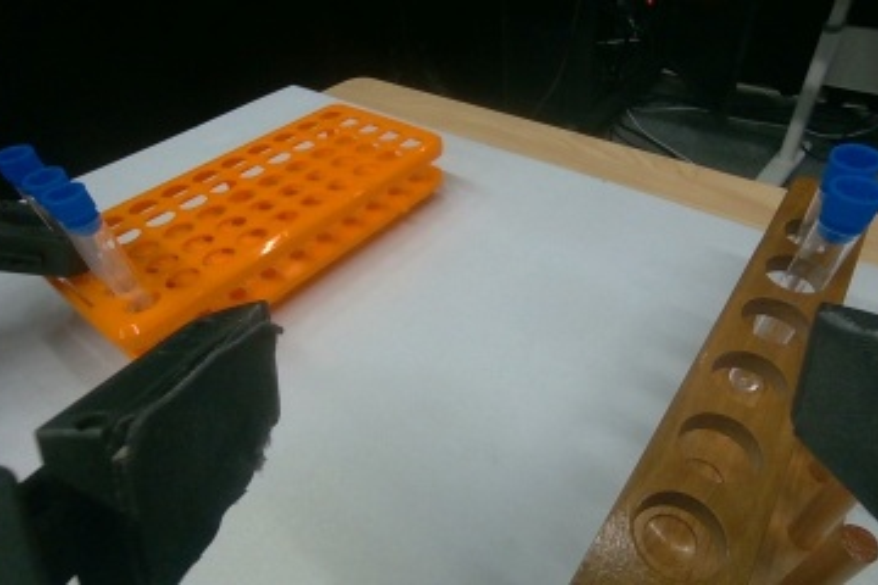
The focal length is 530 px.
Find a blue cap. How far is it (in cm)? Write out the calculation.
Position in the image: (854, 193)
Opposite edges: (853, 176), (853, 237)
Size in the image = 237 - 176 = 61 px
Real size ≈ 2.0 cm
Distance = focal length * real size / size in the image = 530 * 2.0 / 61 = 17.4 cm
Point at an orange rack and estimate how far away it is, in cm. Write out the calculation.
Position in the image: (235, 230)
Opposite edges: (79, 309), (438, 138)
Size in the image = sqrt((438 - 79)^2 + (309 - 138)^2) = 398 px
Real size ≈ 24.0 cm
Distance = focal length * real size / size in the image = 530 * 24.0 / 398 = 32.0 cm
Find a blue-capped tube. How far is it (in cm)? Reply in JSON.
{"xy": [69, 203], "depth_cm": 21.9}
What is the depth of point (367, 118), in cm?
41.7
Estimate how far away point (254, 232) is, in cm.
31.5
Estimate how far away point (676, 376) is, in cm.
27.4
